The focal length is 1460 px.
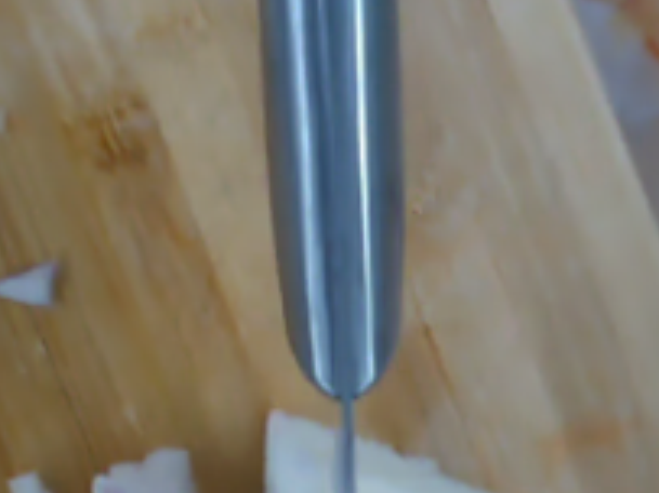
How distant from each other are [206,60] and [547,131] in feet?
0.261

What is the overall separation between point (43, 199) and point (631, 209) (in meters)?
0.135

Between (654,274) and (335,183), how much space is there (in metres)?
0.191

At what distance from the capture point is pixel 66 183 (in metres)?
0.340

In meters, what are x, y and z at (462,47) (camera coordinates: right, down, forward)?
(0.030, -0.045, 0.337)

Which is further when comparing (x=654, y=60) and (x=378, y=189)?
(x=654, y=60)

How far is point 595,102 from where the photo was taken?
1.101ft

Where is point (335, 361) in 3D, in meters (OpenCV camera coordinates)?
(0.001, 0.013, 0.166)

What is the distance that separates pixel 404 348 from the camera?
1.107 feet

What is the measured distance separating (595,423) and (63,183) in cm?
13.5

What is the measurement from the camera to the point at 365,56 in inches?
6.20

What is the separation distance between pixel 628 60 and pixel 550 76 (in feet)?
0.090

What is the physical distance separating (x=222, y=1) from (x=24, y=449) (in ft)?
0.370

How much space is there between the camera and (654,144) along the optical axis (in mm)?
352

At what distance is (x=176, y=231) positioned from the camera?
33.9 centimetres

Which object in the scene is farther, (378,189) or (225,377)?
(225,377)

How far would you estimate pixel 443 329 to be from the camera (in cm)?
33.7

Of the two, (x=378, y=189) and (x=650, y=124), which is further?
(x=650, y=124)

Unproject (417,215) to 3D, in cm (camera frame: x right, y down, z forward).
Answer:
(2.0, -0.7, 33.7)

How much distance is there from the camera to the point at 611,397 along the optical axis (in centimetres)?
33.6

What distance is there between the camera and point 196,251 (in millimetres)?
339
